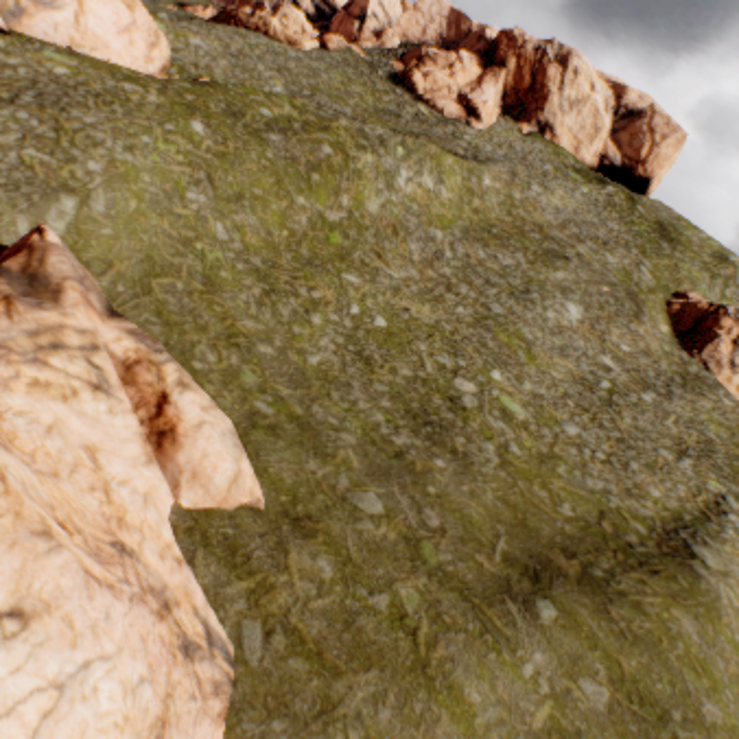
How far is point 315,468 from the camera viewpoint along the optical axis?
2447 centimetres

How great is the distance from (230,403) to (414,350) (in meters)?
13.2

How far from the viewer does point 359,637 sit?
18.4 meters

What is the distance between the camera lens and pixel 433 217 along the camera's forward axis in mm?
49607

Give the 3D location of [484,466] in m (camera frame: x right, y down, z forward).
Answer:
(4.86, 4.01, 29.91)

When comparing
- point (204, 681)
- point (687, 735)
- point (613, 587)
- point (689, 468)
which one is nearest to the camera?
point (204, 681)

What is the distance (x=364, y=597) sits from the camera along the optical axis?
64.7 feet

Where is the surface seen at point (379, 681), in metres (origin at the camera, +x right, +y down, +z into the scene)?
(0.24, 7.50, 17.41)

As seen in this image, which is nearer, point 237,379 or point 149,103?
point 237,379

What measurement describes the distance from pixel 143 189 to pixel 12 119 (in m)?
5.81

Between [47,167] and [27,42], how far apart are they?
13475 millimetres

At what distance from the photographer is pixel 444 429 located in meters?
31.2

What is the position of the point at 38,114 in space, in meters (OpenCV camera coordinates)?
(-14.37, -11.13, 29.70)

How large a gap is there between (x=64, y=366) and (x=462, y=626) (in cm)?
1322

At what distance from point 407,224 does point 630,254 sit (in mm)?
31202

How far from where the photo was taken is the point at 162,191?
32.1 metres

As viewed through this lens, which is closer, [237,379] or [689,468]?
[237,379]

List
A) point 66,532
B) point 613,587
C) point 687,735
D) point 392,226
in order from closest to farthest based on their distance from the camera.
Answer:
point 66,532, point 687,735, point 613,587, point 392,226

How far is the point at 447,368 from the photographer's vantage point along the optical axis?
36.3m

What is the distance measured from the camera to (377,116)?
2678 inches

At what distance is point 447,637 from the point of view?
64.9 ft

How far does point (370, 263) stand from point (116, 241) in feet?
54.9

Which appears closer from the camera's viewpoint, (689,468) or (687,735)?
(687,735)
